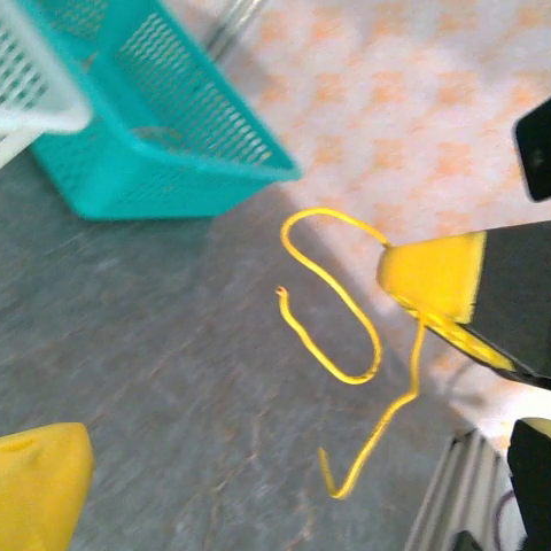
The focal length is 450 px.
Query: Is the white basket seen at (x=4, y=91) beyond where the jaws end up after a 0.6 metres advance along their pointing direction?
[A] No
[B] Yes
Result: A
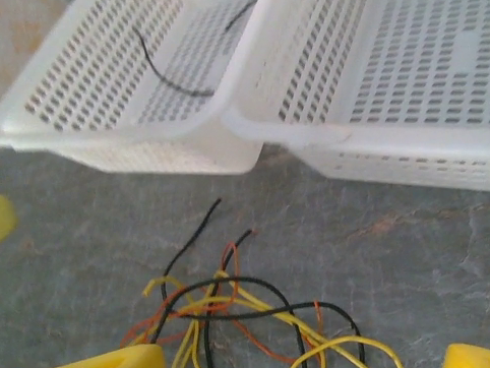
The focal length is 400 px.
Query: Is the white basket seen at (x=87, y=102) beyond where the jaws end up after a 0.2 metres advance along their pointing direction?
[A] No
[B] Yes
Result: B
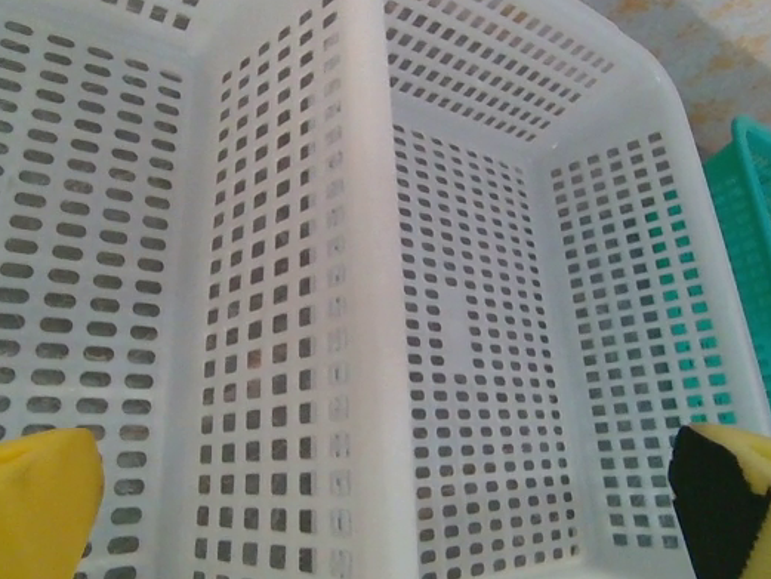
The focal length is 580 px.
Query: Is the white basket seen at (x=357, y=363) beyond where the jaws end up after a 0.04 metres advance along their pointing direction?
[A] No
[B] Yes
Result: B
